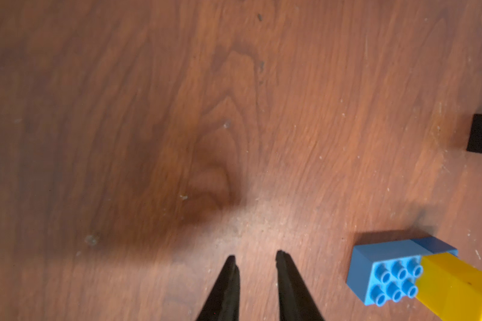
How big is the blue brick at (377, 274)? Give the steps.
Physical span ≈ 5.4 cm
Edge pixels: (347, 278), (422, 269)
Span in the image = √((422 - 347)² + (278 - 269)²) = 76 px
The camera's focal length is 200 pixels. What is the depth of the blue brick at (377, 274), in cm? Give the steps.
Depth = focal length × physical span / span in the image = 200 × 5.4 / 76 = 14.2 cm
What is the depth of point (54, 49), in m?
0.081
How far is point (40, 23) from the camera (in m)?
0.079
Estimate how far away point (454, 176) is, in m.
0.180
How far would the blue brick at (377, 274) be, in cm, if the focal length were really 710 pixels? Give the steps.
Depth = focal length × physical span / span in the image = 710 × 5.4 / 76 = 50.4 cm
